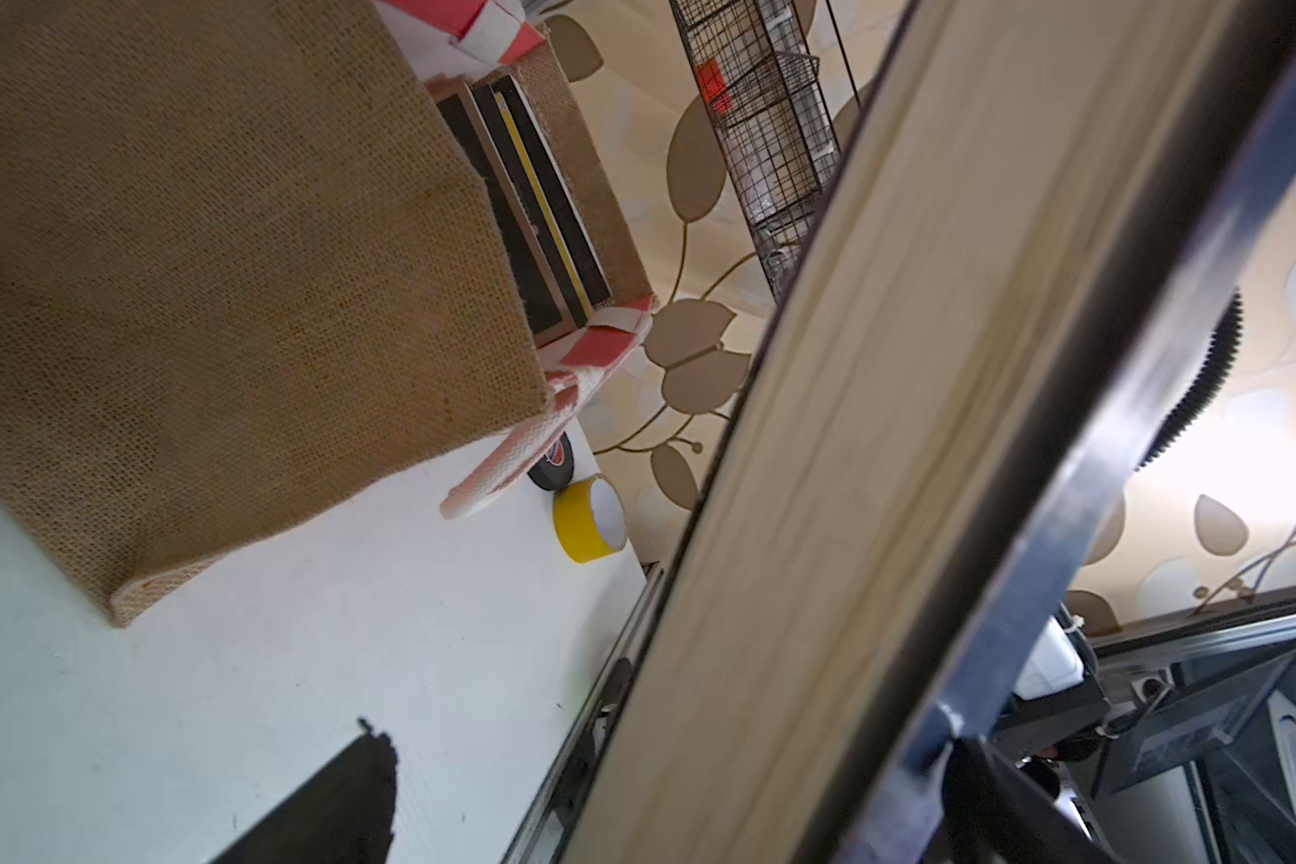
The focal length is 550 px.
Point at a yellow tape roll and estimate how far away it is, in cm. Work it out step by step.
Position in the image: (586, 509)
Endpoints: (557, 532), (622, 507)
Span in the image = √((622 − 557)² + (532 − 507)²) = 70 px
True span ≈ 8.3 cm
Depth = focal length × true span / span in the image = 550 × 8.3 / 70 = 65.2 cm
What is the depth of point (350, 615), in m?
0.364
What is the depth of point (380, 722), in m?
0.360
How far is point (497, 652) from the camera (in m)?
0.478
